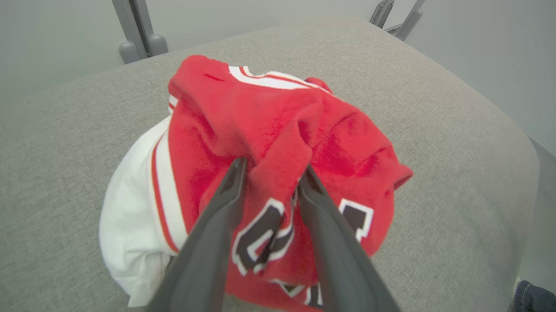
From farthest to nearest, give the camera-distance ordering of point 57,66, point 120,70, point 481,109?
point 57,66 > point 481,109 > point 120,70

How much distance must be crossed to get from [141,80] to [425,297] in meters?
0.362

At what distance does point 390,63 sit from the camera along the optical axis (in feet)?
1.195

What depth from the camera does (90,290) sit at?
131 millimetres

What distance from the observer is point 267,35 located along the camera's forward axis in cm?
36.4

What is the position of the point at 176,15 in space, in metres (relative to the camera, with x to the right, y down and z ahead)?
(-0.243, -0.331, 0.505)

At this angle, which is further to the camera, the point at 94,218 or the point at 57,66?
the point at 57,66

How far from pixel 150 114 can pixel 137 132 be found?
25mm

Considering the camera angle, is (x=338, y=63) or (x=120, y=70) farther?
(x=338, y=63)

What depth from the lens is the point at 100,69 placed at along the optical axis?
0.481 m

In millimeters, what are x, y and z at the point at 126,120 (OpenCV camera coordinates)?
(-151, -32, 211)

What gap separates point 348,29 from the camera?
41.8cm

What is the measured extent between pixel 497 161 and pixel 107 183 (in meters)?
0.457

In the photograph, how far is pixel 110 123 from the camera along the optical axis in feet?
0.679

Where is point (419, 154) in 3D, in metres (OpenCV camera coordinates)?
(0.169, 0.004, 0.251)

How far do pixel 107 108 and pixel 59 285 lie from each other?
163 mm

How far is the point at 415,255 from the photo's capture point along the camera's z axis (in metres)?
0.186

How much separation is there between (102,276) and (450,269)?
279 millimetres

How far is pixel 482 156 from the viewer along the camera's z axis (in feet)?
0.920

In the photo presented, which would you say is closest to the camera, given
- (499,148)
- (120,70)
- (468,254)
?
(468,254)

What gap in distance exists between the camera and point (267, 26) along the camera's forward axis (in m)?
0.690

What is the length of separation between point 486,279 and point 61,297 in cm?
34.4

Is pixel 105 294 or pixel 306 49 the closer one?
pixel 105 294
